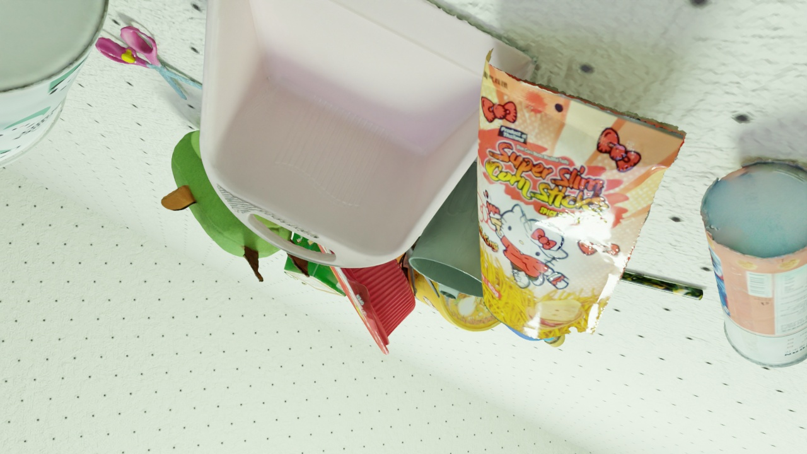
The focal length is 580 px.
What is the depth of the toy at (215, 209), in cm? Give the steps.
Opposite edges: (173, 148), (290, 239)
Actual span parallel to the image plane ~ 19.0 cm
Span in pixels = sqrt((290 - 173)**2 + (239 - 148)**2) = 148 px
Distance = focal length * actual span / span in pixels = 580 * 19.0 / 148 = 74.5 cm
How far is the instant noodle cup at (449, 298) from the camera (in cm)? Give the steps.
Opposite edges: (402, 259), (497, 325)
Actual span parallel to the image plane ~ 14.0 cm
Span in pixels = sqrt((497 - 402)**2 + (325 - 259)**2) = 116 px
Distance = focal length * actual span / span in pixels = 580 * 14.0 / 116 = 70.0 cm
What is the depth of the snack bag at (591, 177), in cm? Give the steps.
Opposite edges: (590, 102), (500, 322)
Actual span parallel to the image plane ~ 16.2 cm
Span in pixels = sqrt((590 - 500)**2 + (322 - 102)**2) = 238 px
Distance = focal length * actual span / span in pixels = 580 * 16.2 / 238 = 39.5 cm
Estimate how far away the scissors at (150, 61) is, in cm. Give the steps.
Opposite edges: (103, 37), (199, 89)
Actual span parallel to the image plane ~ 11.7 cm
Span in pixels = sqrt((199 - 103)**2 + (89 - 37)**2) = 109 px
Distance = focal length * actual span / span in pixels = 580 * 11.7 / 109 = 62.3 cm
